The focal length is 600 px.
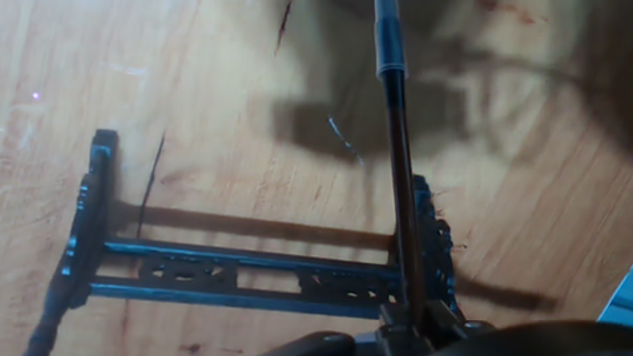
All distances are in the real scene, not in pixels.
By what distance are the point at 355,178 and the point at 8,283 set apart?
0.939ft

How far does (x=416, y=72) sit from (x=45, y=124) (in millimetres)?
273

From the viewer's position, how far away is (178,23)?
1.359ft

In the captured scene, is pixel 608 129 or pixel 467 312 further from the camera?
pixel 467 312

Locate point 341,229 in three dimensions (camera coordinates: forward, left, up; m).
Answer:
(0.501, -0.021, -0.043)

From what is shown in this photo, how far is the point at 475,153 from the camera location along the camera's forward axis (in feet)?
1.616

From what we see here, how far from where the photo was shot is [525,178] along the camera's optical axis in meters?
0.510

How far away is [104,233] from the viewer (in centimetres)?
40.2

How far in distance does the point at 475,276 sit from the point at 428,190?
116mm

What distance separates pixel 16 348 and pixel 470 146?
1.341 feet

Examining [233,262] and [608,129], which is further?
[608,129]

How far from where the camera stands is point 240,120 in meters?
0.449

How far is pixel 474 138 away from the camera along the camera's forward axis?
48.7cm

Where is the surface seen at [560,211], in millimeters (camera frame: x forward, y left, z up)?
(529, -213, -30)

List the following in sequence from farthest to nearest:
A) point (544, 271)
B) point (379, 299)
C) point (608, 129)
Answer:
1. point (544, 271)
2. point (608, 129)
3. point (379, 299)

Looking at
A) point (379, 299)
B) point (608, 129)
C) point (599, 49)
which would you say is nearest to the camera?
point (379, 299)

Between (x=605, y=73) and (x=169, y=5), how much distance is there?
339 millimetres

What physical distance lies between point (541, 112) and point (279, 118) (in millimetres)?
212

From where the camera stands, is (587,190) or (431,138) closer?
(431,138)

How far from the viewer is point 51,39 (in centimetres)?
40.5

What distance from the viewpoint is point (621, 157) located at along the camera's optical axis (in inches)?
20.31

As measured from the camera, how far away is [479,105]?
1.561 ft

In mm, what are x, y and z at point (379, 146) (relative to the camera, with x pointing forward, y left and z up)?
(477, -50, 25)
